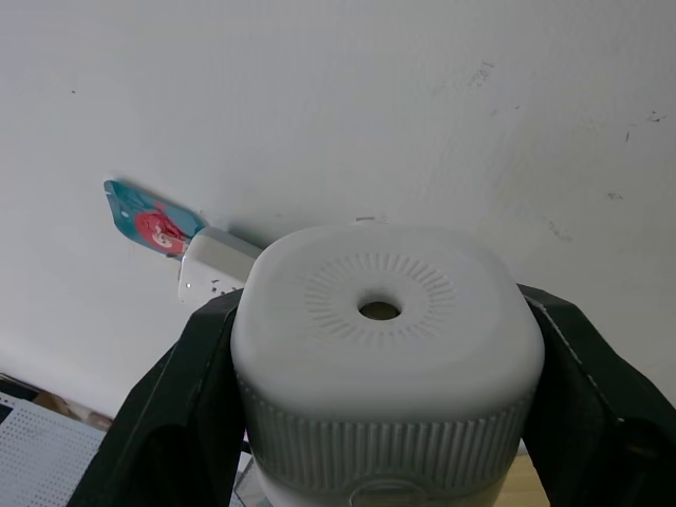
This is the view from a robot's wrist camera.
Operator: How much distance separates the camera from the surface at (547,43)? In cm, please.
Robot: Maybe 15.4 cm.
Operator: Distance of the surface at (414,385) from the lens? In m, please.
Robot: About 0.061 m.
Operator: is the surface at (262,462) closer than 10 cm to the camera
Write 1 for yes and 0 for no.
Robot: 1
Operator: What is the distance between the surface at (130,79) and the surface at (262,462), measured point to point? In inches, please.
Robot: Estimated: 8.6 in.
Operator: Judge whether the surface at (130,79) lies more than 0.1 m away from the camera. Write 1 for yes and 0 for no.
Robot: 1
